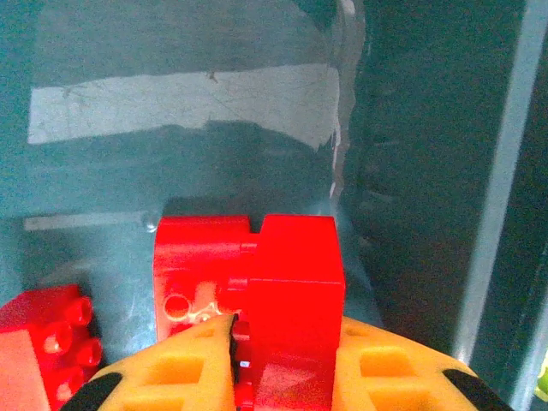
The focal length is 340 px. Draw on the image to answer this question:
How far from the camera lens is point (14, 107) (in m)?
0.110

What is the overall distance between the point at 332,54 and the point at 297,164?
4.2cm

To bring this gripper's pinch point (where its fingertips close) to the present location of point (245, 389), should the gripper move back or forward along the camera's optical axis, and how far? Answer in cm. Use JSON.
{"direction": "back", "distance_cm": 2.3}

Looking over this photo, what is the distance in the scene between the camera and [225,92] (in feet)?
0.391

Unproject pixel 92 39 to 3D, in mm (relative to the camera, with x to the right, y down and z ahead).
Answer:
(-61, -55, 111)

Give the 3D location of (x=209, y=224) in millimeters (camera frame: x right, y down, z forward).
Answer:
(-24, 7, 117)

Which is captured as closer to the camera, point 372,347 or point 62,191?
point 372,347

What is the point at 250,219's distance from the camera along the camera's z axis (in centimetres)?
12.8

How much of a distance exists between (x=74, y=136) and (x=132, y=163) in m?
0.021

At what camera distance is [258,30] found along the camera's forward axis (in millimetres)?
117

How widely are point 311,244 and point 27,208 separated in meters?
0.103

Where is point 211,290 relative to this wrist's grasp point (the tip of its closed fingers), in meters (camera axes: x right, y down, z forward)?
(-0.022, -0.007, 0.017)

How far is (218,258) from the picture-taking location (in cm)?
11.1

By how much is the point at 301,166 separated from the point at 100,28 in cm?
8.3

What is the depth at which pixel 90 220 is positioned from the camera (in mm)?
120

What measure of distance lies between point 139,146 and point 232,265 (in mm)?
54

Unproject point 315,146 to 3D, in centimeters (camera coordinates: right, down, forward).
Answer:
(1.5, -2.2, 12.7)

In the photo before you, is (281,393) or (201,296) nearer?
(281,393)

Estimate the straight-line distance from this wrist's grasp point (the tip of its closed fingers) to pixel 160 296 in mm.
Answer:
42

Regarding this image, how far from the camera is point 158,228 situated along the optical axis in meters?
0.115

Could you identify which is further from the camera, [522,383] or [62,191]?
[62,191]

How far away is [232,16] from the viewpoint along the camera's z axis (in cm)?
11.5

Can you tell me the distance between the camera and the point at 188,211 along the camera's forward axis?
0.124m

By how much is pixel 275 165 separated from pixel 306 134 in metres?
0.017

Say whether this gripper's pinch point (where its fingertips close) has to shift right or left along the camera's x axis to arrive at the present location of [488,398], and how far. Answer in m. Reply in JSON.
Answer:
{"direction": "right", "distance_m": 0.033}
